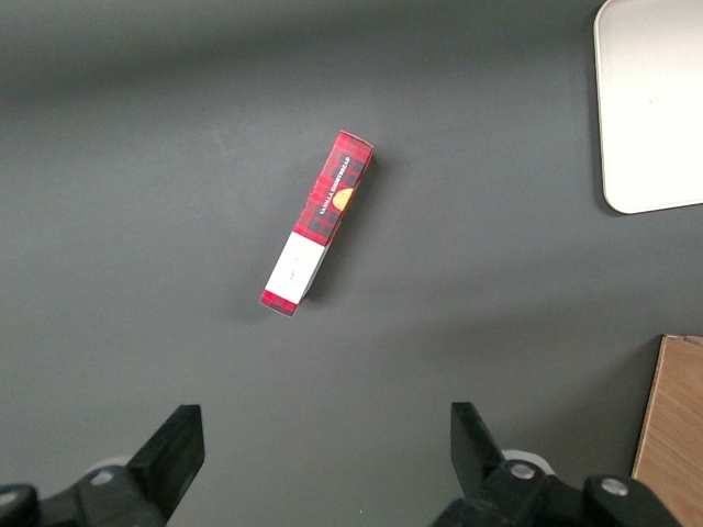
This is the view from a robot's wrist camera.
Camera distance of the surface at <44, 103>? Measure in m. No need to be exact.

Around 0.53 m.

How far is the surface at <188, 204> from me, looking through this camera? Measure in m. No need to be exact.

Around 0.55 m.

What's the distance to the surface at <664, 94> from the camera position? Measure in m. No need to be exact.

Around 0.52 m.

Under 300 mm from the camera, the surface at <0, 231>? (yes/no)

No.

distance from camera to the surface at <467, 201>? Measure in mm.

Around 540 mm.

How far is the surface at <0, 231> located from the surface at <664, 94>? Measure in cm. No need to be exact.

Around 79 cm.

